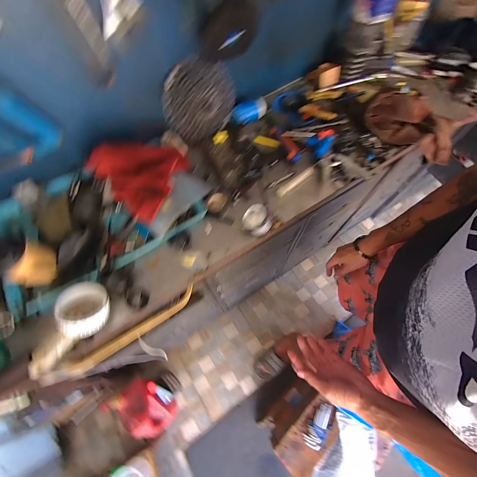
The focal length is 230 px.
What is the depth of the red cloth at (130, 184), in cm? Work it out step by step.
Edge pixels: (94, 147), (168, 198)
Actual size ≈ 21.7 cm
Size in the image = √((168 - 94)² + (198 - 147)²) = 90 px
Depth = focal length × actual size / size in the image = 230 × 21.7 / 90 = 55.5 cm
